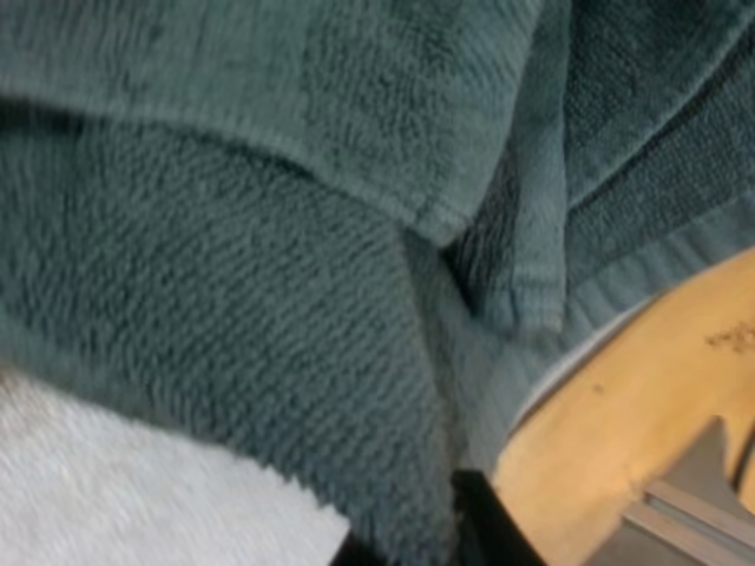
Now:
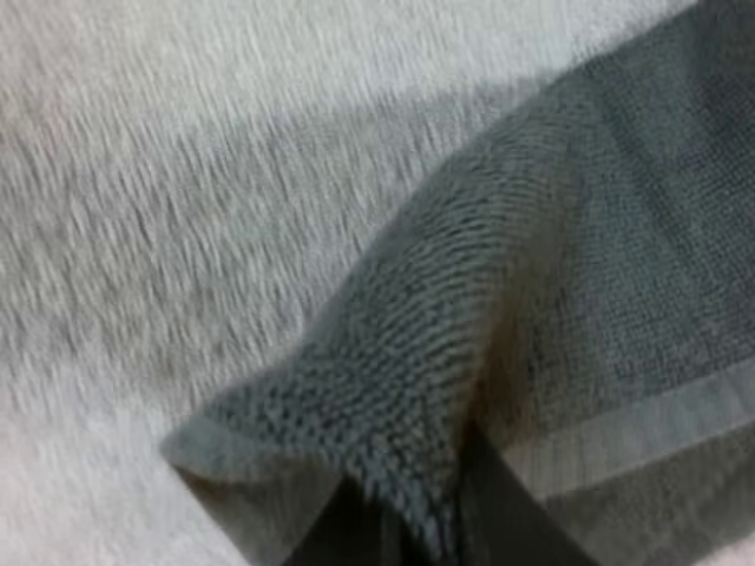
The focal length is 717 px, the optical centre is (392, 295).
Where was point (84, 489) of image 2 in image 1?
out of view
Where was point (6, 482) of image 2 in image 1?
out of view
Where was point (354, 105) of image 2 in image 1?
out of view
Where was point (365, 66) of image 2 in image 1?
out of view
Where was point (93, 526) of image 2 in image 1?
out of view
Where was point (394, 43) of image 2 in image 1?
out of view
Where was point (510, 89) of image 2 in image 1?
out of view
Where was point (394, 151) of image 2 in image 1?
out of view
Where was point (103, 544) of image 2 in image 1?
out of view
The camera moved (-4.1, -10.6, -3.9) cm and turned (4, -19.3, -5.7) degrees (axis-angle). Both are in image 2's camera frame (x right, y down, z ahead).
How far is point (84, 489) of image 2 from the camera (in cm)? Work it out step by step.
Same point in image 1: out of view, so can't triangulate
Depth ≈ 19.0 cm
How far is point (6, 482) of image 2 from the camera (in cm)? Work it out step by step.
Same point in image 1: out of view, so can't triangulate
Depth ≈ 18.4 cm
